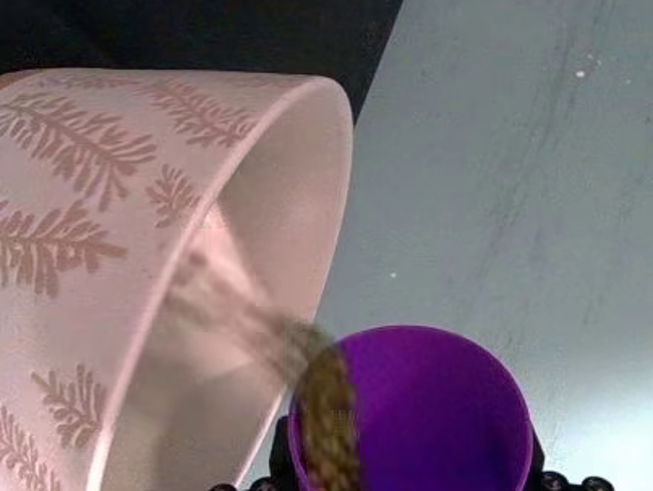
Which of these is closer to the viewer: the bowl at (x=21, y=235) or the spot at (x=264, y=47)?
bowl at (x=21, y=235)
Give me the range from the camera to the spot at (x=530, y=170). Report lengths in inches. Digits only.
30.7
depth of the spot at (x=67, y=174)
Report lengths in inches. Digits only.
4.7
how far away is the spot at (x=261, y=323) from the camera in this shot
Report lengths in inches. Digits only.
8.9
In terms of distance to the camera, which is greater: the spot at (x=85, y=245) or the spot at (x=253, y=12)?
spot at (x=253, y=12)
